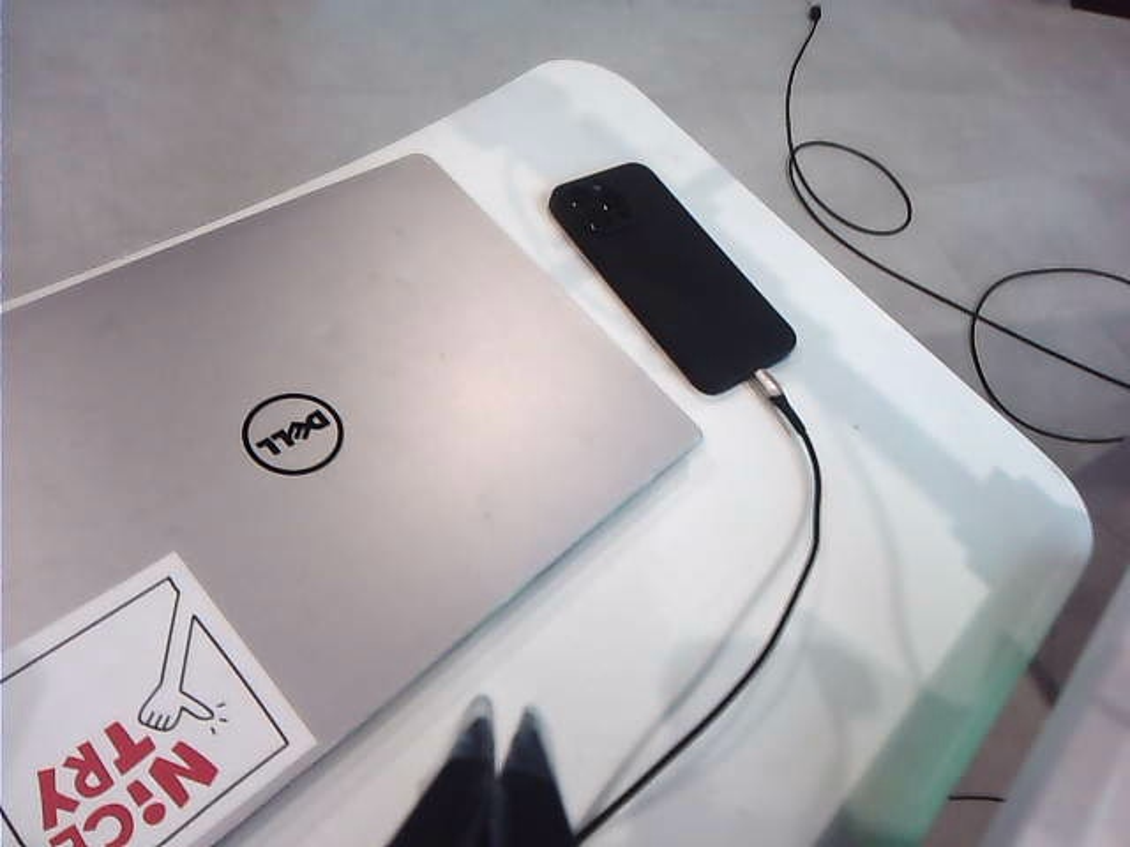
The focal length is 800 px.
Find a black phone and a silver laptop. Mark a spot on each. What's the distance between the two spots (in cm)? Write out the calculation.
Black phone: pixel (703, 313), depth ≈ 46.4 cm
Silver laptop: pixel (339, 401), depth ≈ 35.7 cm
Offset across the image ≈ 18.7 cm
Depth offset = 46.4 − 35.7 = 10.7 cm
Total distance = √(offset across the image² + depth offset²) = √(18.7² + 10.7²) = 21.5 cm
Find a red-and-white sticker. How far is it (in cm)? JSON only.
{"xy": [147, 724], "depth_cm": 27.2}
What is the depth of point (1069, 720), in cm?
32.6
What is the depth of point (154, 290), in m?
0.36
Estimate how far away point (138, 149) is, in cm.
126.8
